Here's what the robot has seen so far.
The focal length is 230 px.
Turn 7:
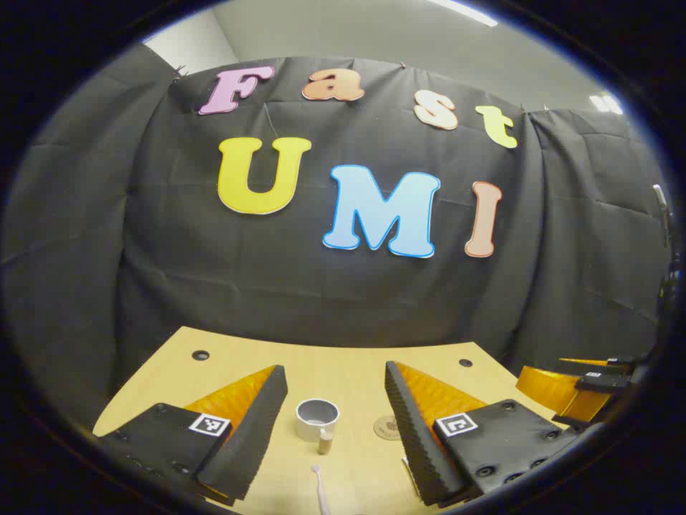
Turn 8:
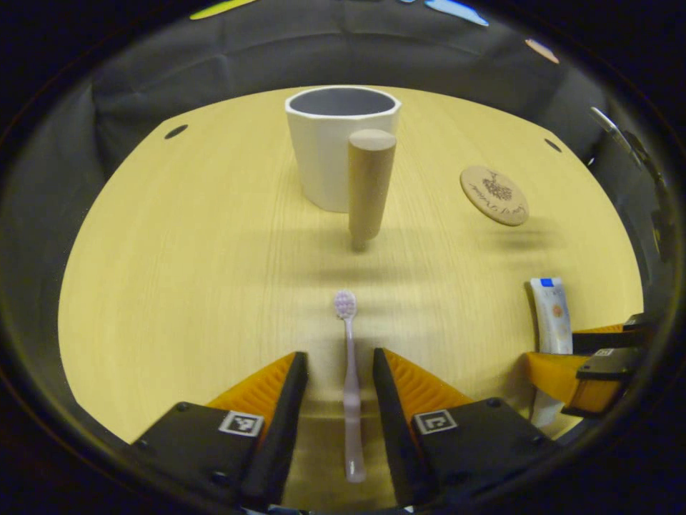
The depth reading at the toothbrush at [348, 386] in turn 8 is 5.1in.
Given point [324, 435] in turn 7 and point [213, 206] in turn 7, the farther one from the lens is point [213, 206] in turn 7.
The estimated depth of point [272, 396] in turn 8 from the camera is 3.5in.
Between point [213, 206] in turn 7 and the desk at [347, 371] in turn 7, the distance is 32.5in.
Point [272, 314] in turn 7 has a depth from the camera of 31.6in.
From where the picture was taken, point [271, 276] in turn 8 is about 6.8in away.
